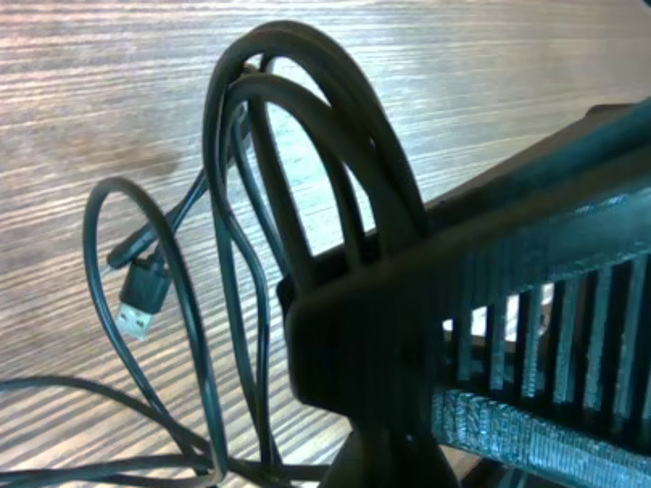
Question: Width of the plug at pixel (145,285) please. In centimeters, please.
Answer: Something like 1.5 cm.

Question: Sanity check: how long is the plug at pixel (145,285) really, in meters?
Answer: Maybe 0.034 m.

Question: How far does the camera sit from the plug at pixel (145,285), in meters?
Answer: About 0.204 m.

